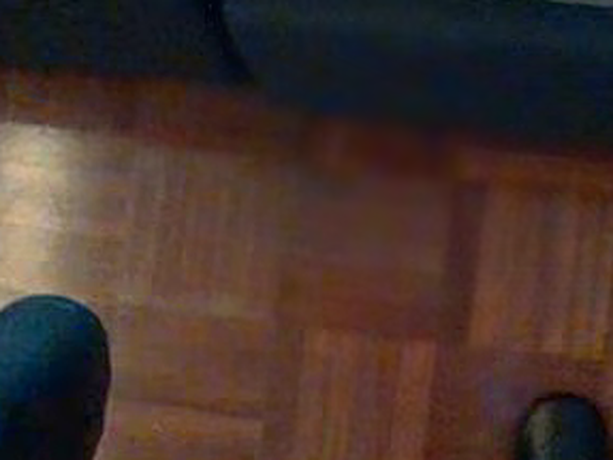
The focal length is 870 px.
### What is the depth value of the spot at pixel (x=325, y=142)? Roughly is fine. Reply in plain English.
Depth: 69 centimetres.

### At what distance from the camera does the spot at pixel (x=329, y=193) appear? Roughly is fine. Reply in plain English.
Its depth is about 69 centimetres.

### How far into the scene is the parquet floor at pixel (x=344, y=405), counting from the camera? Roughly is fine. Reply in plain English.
68 centimetres or so.

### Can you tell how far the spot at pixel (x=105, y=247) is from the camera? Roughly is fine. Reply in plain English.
71 centimetres from the camera.

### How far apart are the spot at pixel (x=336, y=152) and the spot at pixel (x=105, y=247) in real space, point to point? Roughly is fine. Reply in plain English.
The distance is about 20 centimetres.

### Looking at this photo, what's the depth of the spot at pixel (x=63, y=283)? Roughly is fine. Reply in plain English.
Looks like 71 centimetres.

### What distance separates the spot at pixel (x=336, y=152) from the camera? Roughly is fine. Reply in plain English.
I'd say 69 centimetres.

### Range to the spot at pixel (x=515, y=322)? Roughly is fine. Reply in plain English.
That's 67 centimetres.

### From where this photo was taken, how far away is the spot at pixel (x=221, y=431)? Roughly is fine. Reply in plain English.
The camera is 69 centimetres from the spot at pixel (x=221, y=431).

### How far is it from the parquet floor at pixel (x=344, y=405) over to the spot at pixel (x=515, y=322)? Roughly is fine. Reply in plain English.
I'd say 15 centimetres.

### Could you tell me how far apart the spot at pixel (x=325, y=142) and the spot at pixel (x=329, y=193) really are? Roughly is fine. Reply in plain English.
Around 4 centimetres.

